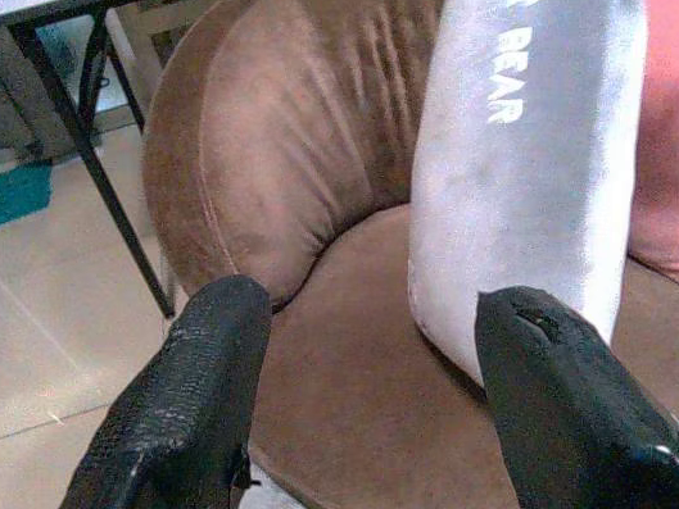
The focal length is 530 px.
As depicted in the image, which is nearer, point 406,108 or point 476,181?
point 476,181

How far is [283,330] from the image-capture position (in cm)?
66.8

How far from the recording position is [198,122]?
59.7 centimetres

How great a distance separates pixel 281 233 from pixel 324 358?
164mm

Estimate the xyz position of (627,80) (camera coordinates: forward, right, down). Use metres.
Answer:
(0.362, 0.196, -0.119)

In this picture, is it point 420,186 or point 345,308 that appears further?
point 345,308

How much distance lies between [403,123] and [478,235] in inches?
15.17

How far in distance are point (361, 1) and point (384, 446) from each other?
0.56 m

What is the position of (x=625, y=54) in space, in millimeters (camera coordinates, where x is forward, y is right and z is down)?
(358, 193, -135)

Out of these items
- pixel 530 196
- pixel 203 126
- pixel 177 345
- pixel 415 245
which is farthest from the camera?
pixel 203 126

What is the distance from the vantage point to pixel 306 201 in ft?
2.32

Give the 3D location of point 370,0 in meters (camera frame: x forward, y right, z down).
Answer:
(0.698, 0.041, -0.336)

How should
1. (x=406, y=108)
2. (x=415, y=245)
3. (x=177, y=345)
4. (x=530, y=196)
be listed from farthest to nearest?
(x=406, y=108), (x=415, y=245), (x=530, y=196), (x=177, y=345)

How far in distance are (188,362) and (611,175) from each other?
1.217ft

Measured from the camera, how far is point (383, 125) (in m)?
0.74

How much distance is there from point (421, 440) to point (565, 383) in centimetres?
48.9

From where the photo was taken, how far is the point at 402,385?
565 mm

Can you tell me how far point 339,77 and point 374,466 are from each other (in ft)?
1.60

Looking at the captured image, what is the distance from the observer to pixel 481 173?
0.40 metres

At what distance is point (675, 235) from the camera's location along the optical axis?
22.50 inches

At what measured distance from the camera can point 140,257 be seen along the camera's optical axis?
43.28 inches

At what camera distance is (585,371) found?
0.07m

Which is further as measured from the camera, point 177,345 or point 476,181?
point 476,181
